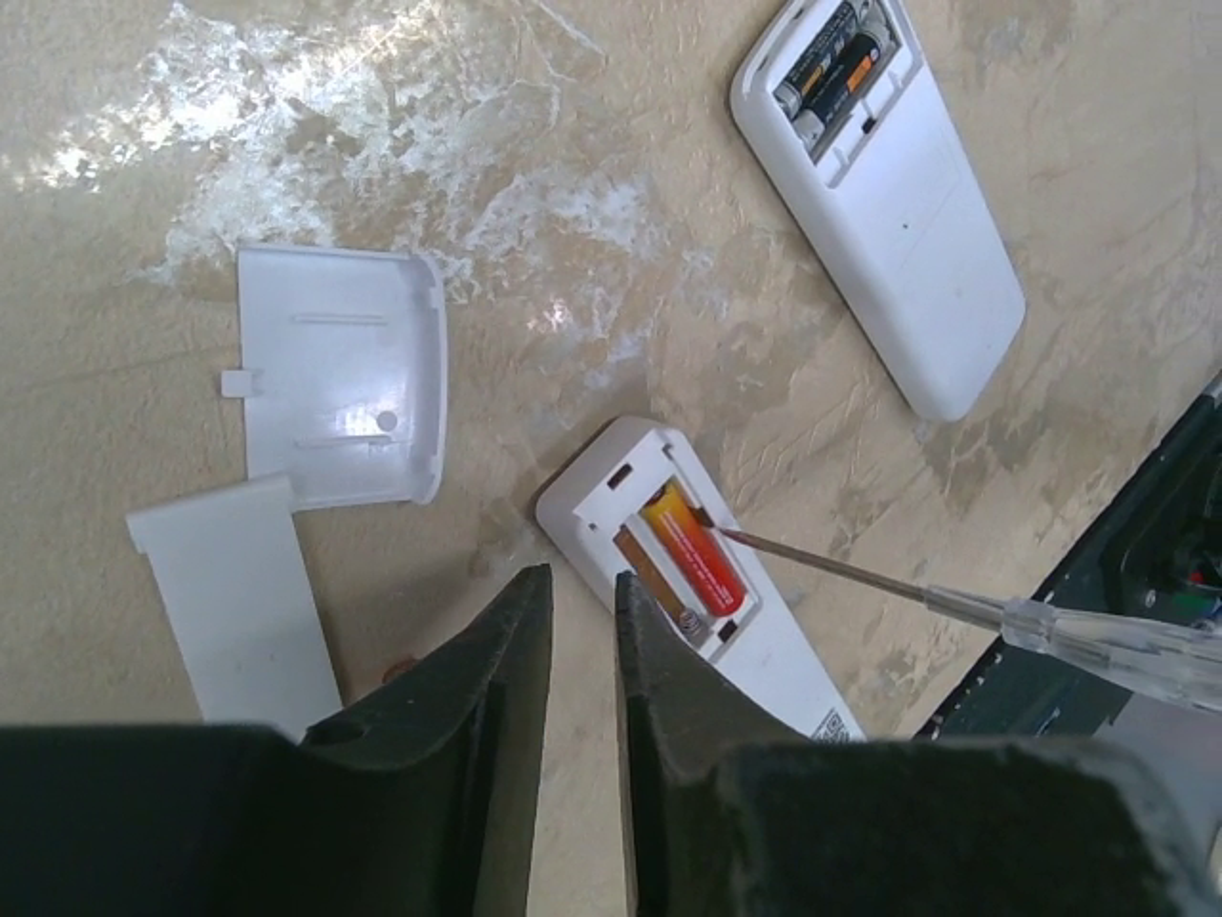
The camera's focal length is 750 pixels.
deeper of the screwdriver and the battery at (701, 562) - The battery.
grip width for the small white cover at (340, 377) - 1.6 inches.
